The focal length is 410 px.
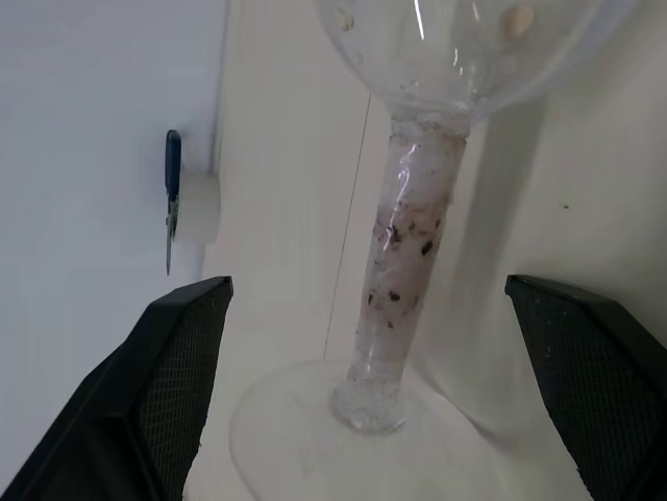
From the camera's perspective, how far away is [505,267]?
0.11m

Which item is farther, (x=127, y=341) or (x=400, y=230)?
(x=400, y=230)

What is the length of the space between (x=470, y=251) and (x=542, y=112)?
0.141 feet

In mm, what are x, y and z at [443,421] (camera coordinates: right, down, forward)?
(36, 54, 130)

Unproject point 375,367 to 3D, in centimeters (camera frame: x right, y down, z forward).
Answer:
(1.3, 3.4, 11.8)

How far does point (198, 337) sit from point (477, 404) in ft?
0.28

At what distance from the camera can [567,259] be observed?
9.9cm

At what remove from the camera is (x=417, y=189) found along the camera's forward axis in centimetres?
9.6

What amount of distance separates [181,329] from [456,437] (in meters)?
0.10

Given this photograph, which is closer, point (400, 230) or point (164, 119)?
point (400, 230)

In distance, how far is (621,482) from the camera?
65 mm

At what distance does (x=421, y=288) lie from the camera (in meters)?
0.11

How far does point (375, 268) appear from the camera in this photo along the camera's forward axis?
106mm

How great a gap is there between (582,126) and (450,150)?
3.2cm

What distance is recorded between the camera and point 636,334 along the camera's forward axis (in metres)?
0.07

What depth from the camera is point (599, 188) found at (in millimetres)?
93

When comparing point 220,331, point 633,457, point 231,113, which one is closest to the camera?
point 633,457

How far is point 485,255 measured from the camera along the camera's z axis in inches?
4.76

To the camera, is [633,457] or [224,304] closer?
[633,457]

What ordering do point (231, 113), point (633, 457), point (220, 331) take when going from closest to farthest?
1. point (633, 457)
2. point (220, 331)
3. point (231, 113)

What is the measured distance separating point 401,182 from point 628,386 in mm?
59

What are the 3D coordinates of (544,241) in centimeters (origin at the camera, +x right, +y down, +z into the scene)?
(5.5, -0.2, 10.4)
